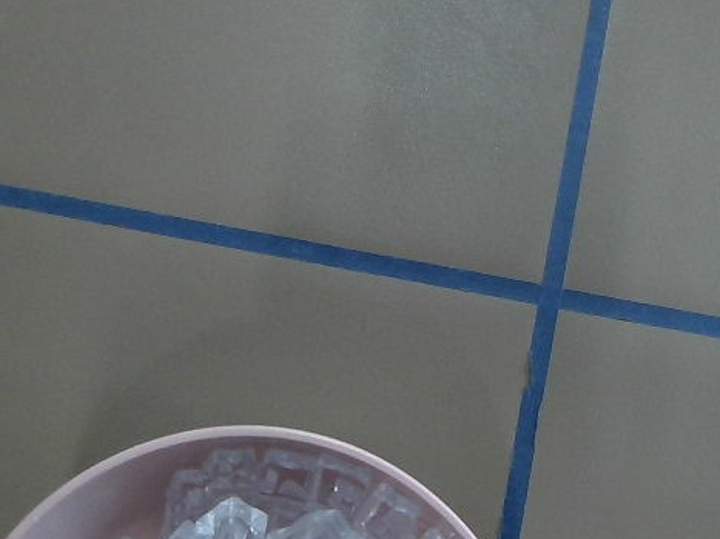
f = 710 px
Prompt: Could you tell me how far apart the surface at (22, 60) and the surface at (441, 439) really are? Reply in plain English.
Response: Measured point to point, the surface at (22, 60) and the surface at (441, 439) are 27.6 cm apart.

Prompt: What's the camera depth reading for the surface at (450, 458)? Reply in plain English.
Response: The distance from the camera to the surface at (450, 458) is 33.3 cm.

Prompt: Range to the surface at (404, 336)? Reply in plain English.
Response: The surface at (404, 336) lies at roughly 33.9 cm from the camera.

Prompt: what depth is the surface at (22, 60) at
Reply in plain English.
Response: The z-distance from the camera to the surface at (22, 60) is 36.0 cm.

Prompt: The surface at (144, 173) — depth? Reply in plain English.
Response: Relative to the camera, the surface at (144, 173) sits at a depth of 35.2 cm.

